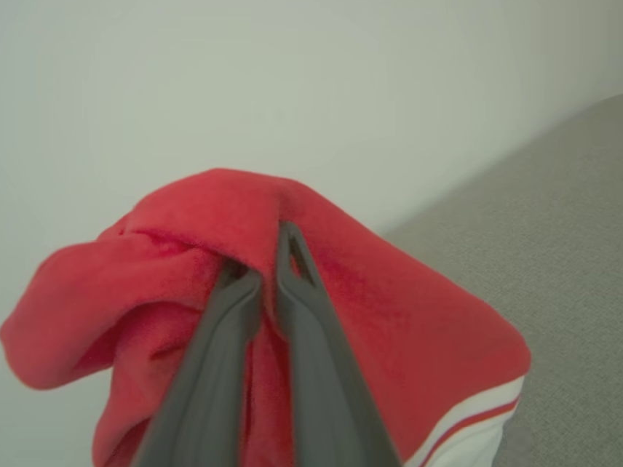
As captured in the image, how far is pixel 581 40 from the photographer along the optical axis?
27.34 inches

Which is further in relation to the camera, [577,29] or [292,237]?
[577,29]

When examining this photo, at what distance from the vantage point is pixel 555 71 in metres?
0.701

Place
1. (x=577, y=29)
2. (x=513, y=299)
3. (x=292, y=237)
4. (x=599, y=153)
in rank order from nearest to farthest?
1. (x=292, y=237)
2. (x=513, y=299)
3. (x=599, y=153)
4. (x=577, y=29)

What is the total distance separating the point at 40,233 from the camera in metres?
0.376

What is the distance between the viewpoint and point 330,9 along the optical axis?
0.430 meters

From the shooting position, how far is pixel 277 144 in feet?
1.581

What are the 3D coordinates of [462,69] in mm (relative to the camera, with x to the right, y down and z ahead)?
(225, -247, 581)

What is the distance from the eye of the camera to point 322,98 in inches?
18.97

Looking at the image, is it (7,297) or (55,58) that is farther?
(7,297)

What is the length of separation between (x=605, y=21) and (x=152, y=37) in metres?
0.792

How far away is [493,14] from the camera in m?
0.562

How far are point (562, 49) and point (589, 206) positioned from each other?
345mm

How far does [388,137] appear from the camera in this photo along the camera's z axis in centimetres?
57.2

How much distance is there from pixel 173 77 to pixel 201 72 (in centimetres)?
3.2

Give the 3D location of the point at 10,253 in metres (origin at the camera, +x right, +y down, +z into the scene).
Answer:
(-0.343, 0.024, 0.368)

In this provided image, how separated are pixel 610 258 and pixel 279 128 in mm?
394

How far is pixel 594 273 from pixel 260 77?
16.54 inches

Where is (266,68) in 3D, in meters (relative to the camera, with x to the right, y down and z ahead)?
(-0.053, -0.195, 0.424)

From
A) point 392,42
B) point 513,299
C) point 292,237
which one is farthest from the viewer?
point 392,42

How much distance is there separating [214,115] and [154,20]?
117 millimetres

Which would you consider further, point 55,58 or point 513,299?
point 513,299

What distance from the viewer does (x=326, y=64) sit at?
0.462m
